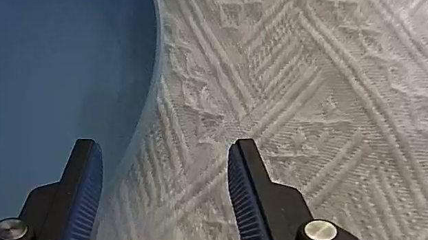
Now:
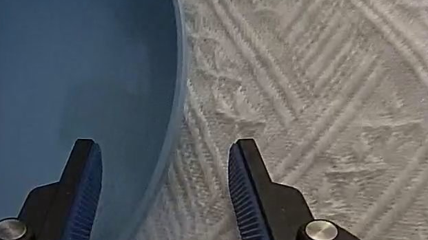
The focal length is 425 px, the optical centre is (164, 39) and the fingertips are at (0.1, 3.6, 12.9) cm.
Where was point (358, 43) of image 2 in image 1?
[304, 57]
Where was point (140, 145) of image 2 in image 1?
[119, 133]
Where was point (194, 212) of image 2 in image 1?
[160, 184]
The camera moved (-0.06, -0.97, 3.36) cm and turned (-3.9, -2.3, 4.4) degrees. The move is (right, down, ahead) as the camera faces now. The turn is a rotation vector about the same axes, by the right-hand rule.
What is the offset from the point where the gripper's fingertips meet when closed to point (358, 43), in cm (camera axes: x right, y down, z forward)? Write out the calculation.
Match in image 1: (304, 57)
Lens distortion: too large to triangulate
Depth ≈ 12.7 cm
Right of the camera ≈ 6.3 cm
Down from the camera ≈ 0.1 cm
From the fingertips = (right, down, depth) − fingertips = (6.3, 0.1, 12.7) − (0.1, 3.6, 12.9) = (6.2, -3.5, -0.2) cm
Between the fingers? no
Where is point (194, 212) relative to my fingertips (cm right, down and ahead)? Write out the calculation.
Match in image 1: (160, 184)
Lens distortion: large, but it mostly cancels out here
Without the rotation = (160, 184) rotated by (3.9, 2.3, -4.4) degrees = (187, 152)
Shift in y = 152 − 212 = -60 px
Pixels from centre = 152 − 39 = 113 px
Depth = (focal length × move down − pixels from centre × move ahead) ÷ shift = (425 × (-0.97) − 113 × 3.36) ÷ (-60) = (-412.25 − 379.68) ÷ (-60) = -791.93 ÷ (-60) = 13.2 cm
Right of the camera ≈ 1.0 cm
Down from the camera ≈ 5.7 cm
From the fingertips = (right, down, depth) − fingertips = (1.0, 5.7, 13.2) − (0.1, 3.6, 12.9) = (0.9, 2.1, 0.3) cm
Between the fingers? no
